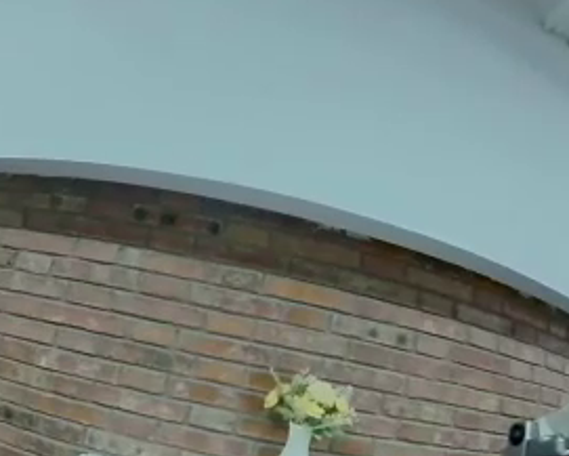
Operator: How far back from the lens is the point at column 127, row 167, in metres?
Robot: 0.660
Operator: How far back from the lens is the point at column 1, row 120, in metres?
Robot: 0.647
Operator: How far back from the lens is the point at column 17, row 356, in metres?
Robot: 0.567
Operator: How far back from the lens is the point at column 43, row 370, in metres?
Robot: 0.570
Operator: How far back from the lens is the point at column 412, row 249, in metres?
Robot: 0.822
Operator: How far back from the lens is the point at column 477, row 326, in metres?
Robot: 0.868
